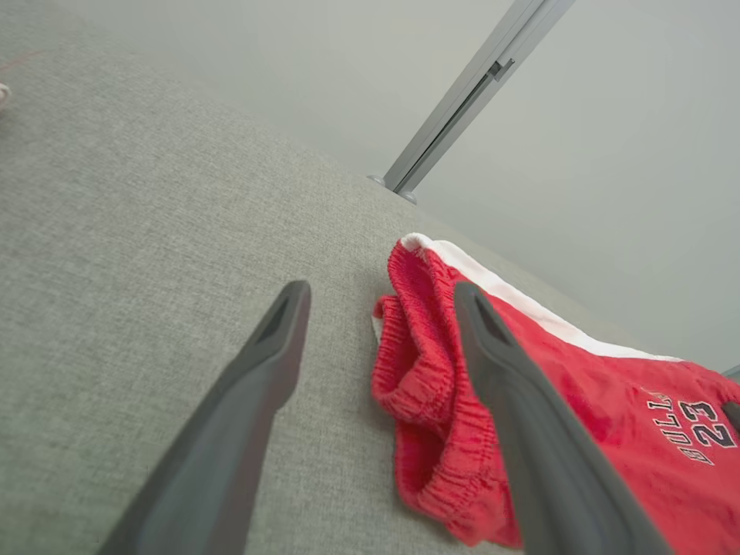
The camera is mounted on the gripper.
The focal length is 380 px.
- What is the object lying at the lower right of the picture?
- A piece of clothing
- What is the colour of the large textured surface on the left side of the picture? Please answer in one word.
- Grey
- Is the point at x=425, y=400 more than 9 centimeters from where the picture was taken? (yes/no)
- Yes
- Distance from camera to the spot at x=311, y=474: does it exceed 8 centimeters? (yes/no)
- Yes
- Of the spot at x=718, y=479 and the spot at x=484, y=525, which has the smaller depth?
- The spot at x=484, y=525
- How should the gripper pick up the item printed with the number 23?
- It should pinch a raised fold of the soft material gently and lift it slowly.
